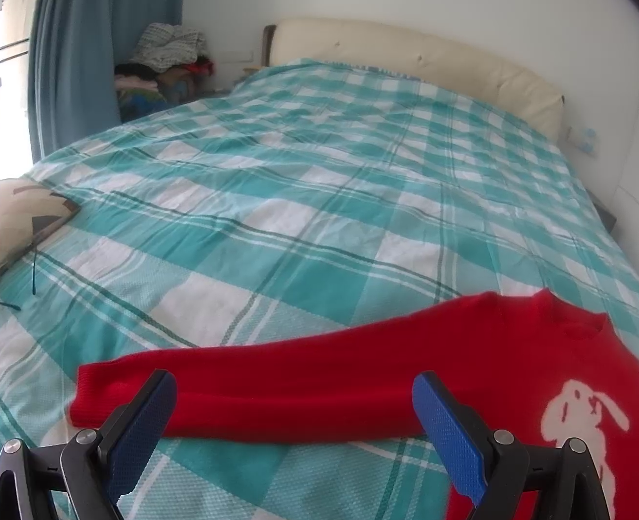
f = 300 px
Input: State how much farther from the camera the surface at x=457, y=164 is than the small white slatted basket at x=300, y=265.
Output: I don't see any small white slatted basket in this image.
Input: How much distance separates the camera from the small red sweater at x=516, y=355?
Output: 10.1in
Input: What is the distance between the camera and the surface at x=155, y=268?
Output: 11.9in
